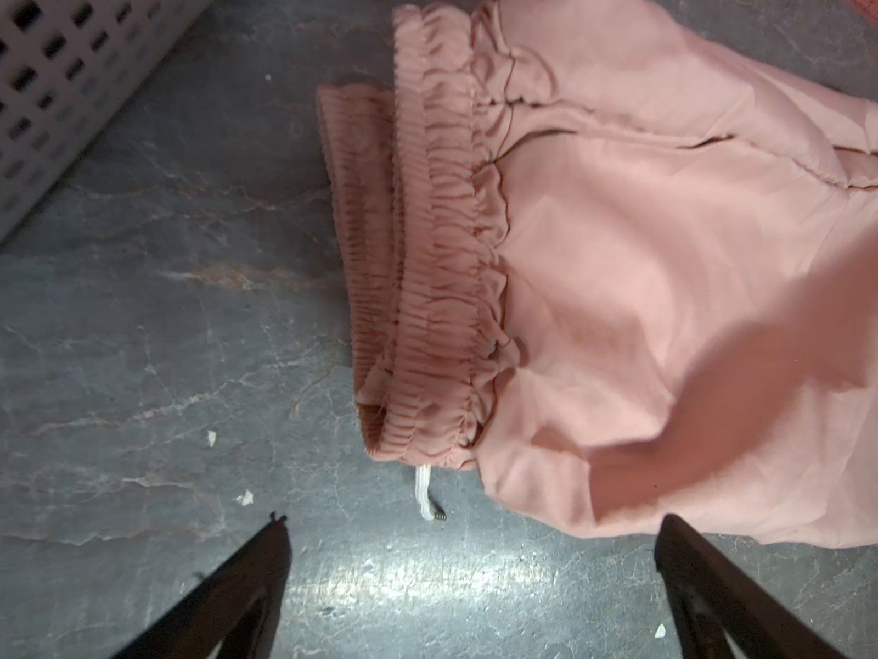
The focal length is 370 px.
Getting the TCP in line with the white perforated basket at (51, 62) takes 10.7 cm to the left and 10.2 cm up.
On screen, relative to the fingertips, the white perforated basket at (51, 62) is higher.
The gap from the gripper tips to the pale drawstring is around 10.9 cm.
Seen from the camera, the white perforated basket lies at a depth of 9.5 cm.
